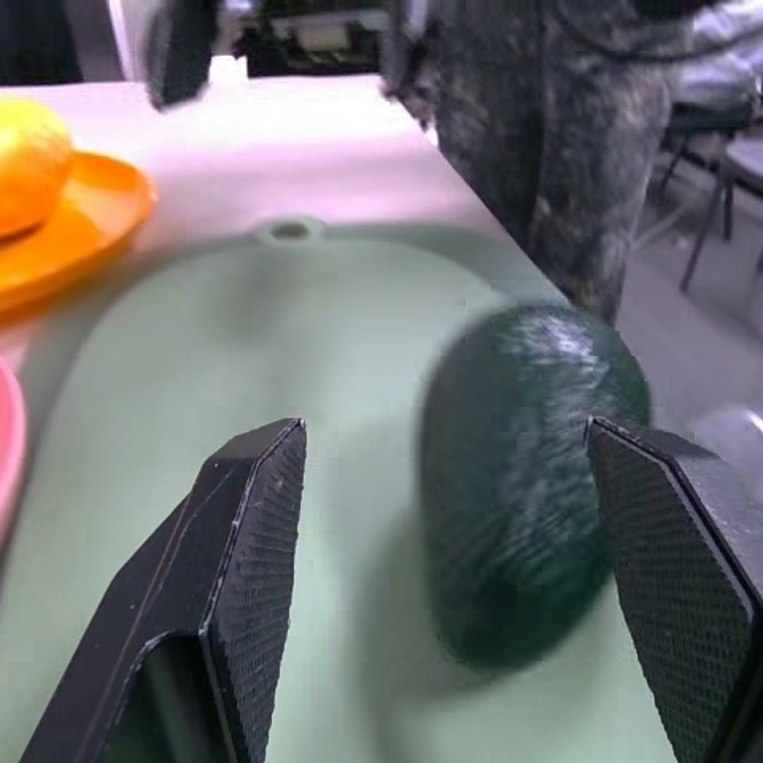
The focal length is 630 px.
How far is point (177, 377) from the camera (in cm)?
21.8
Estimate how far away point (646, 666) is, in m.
0.081
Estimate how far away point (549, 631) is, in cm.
12.2
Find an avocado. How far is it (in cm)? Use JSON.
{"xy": [526, 477], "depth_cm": 12.8}
